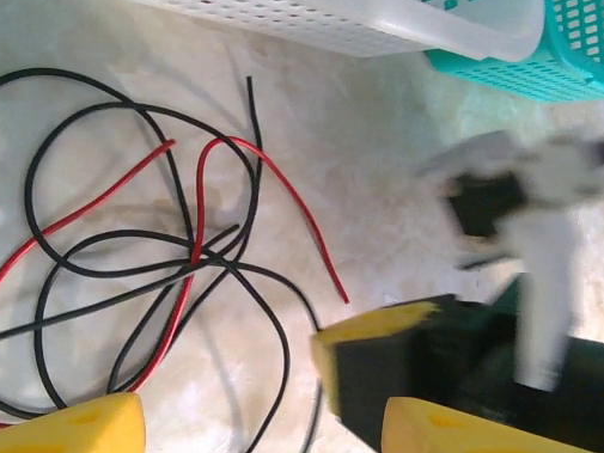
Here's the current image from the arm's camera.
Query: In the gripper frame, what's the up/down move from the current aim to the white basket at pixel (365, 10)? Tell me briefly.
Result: Shift 75 mm up to line up.
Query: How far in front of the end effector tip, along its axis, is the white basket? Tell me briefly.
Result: Still 132 mm.
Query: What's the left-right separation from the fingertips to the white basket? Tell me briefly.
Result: It comes to 39 mm right.
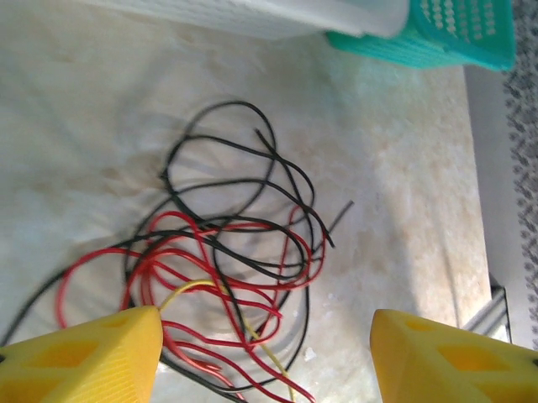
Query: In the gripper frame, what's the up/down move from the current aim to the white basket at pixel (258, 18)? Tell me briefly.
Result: Shift 87 mm up to line up.
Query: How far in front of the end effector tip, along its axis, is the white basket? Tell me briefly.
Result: Still 183 mm.
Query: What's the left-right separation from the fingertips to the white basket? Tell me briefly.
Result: It comes to 5 mm left.
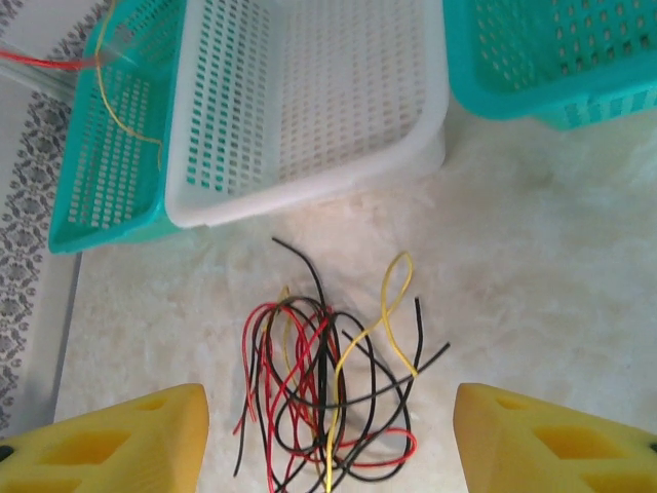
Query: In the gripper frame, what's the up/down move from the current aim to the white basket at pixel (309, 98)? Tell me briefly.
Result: Shift 32 mm up to line up.
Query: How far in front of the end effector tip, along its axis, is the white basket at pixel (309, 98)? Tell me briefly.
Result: Still 386 mm.
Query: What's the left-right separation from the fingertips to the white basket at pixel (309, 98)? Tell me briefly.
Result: It comes to 19 mm left.
